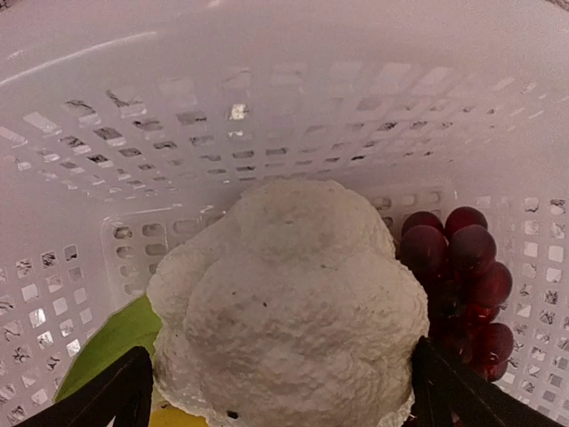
What's the camera's distance to the spot at <212, 271>? I need it in mm. Digits only. 84
What's the camera's distance to the spot at <525, 274>? I need it in mm. Digits only. 112
What's the camera's distance to the spot at <252, 205>? I need it in mm. Digits only. 98
What's the camera's distance to the spot at <484, 173>? I need it in mm. Digits only. 125
What's the camera's distance to the spot at <340, 225>? I need it in mm. Digits only. 88
